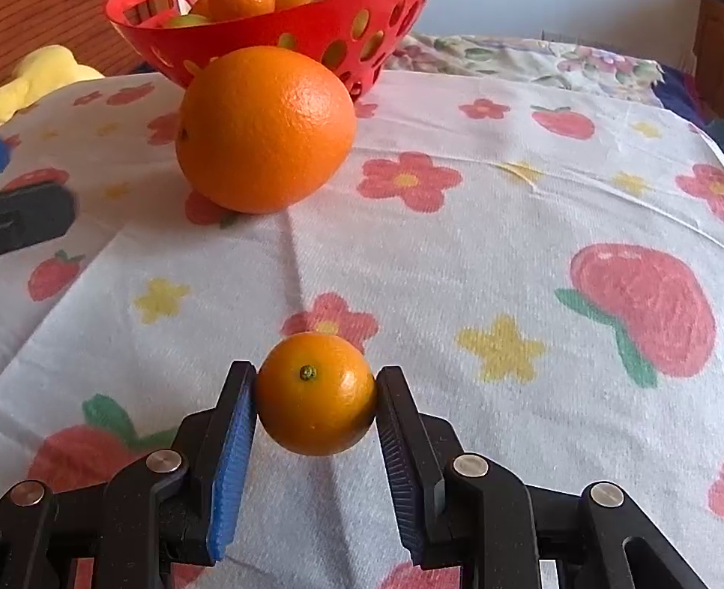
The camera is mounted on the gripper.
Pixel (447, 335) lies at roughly 17.2 centimetres from the camera.
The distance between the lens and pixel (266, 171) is 18.6 centimetres.
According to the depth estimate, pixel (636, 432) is 13.8 centimetres from the camera.
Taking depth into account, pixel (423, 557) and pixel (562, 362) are 11.2 centimetres apart.
